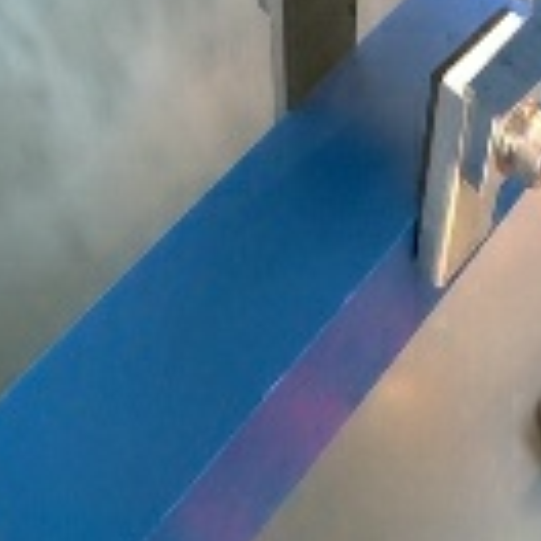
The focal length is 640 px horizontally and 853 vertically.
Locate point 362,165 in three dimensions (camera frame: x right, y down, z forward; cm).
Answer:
(2.2, -1.9, 15.3)

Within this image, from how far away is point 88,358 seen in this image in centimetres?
14.1

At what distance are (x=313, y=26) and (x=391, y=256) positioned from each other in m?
0.050

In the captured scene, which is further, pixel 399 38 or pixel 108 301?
pixel 399 38

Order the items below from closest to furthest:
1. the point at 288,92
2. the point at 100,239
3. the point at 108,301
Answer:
the point at 108,301
the point at 288,92
the point at 100,239

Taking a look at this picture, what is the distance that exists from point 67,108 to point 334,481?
215 mm

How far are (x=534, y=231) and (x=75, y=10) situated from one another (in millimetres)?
309

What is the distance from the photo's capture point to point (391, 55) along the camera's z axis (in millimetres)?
170

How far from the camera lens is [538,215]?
0.438 meters

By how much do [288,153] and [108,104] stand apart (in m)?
0.235

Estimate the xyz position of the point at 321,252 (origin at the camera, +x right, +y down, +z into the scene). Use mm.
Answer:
(12, -3, 144)

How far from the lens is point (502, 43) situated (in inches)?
4.79

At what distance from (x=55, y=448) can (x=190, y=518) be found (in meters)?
0.029

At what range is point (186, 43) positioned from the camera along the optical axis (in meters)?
0.385

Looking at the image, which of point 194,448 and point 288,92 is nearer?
point 194,448

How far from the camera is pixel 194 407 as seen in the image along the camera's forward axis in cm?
13.2

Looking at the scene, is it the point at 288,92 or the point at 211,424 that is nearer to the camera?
the point at 211,424

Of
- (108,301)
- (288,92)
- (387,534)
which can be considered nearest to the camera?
(108,301)

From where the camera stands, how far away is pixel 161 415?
0.132 meters

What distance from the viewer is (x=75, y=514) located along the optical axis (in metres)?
0.125

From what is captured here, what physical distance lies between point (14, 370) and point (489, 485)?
0.267 m

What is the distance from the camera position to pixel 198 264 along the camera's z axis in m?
0.149

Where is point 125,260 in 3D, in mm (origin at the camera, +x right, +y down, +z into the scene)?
(-81, -4, 374)
